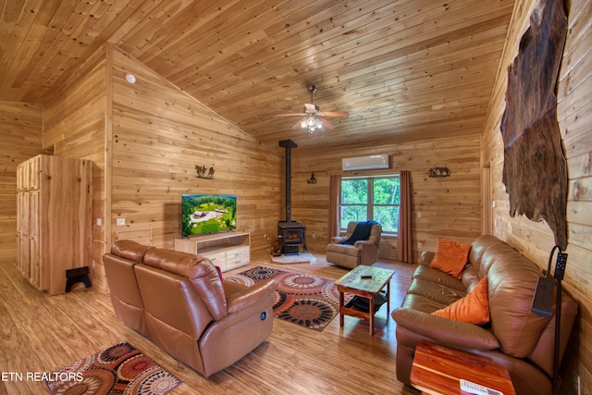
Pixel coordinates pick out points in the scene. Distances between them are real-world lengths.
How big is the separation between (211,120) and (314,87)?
2.39 m

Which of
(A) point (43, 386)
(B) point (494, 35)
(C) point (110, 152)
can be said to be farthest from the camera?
(C) point (110, 152)

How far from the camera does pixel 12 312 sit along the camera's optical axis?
122 inches

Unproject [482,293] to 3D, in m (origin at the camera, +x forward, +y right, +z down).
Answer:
(1.80, 1.34, 0.69)

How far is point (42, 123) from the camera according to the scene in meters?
5.59

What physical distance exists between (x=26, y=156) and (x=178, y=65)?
4329mm

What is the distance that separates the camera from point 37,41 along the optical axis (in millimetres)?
3418

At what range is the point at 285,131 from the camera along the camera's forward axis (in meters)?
5.91

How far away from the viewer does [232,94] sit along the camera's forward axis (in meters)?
4.73

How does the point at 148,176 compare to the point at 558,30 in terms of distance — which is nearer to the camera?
the point at 558,30

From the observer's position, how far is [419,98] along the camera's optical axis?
412 centimetres

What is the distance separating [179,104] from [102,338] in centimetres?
380

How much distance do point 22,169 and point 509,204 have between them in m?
6.95

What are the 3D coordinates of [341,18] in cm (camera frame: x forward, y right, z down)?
(289, 53, -208)

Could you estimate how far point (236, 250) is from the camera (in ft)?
16.9

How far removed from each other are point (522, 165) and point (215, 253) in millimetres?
4561

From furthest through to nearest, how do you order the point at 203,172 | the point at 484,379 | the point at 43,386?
the point at 203,172 → the point at 43,386 → the point at 484,379

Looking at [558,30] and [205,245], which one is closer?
[558,30]

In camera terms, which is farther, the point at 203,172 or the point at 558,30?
the point at 203,172

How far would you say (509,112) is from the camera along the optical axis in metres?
2.58

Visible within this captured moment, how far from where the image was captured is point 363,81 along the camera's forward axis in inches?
153

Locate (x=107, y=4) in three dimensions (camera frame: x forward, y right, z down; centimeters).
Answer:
(295, -222, -228)

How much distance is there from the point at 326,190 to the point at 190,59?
424cm
